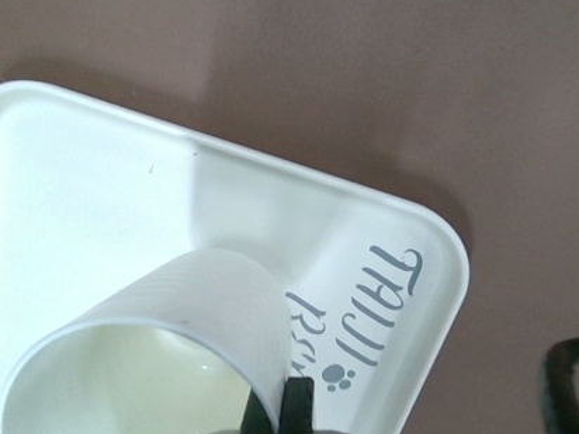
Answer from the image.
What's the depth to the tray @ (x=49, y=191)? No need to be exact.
244 millimetres.
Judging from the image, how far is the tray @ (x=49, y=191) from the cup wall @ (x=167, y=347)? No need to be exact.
92 millimetres.
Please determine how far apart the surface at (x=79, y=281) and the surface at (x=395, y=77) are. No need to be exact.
170 millimetres.
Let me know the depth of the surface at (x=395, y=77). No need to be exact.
213 millimetres.
